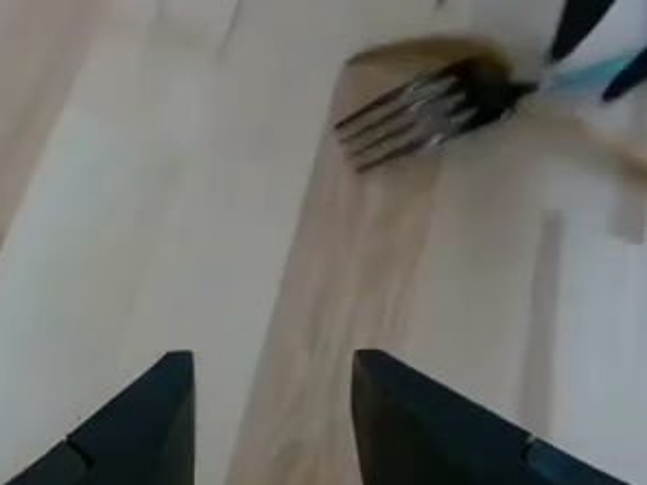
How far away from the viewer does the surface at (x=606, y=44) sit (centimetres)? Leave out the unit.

32.3

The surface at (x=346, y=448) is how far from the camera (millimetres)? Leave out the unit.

224

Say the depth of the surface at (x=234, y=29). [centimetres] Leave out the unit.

26.0

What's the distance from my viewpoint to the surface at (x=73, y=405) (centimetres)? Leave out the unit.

19.8

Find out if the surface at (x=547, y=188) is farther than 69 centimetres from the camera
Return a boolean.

false

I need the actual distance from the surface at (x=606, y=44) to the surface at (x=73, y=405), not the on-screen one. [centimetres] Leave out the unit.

26.3

